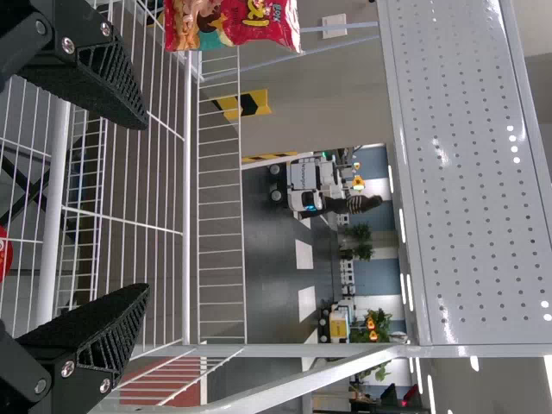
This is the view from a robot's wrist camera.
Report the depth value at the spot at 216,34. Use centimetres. 55.5
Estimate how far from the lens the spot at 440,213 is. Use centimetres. 47.4
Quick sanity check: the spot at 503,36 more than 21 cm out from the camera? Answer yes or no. yes
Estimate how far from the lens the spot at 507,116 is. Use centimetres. 48.2
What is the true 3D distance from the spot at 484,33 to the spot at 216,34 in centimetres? 41.7
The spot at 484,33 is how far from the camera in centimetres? 50.8
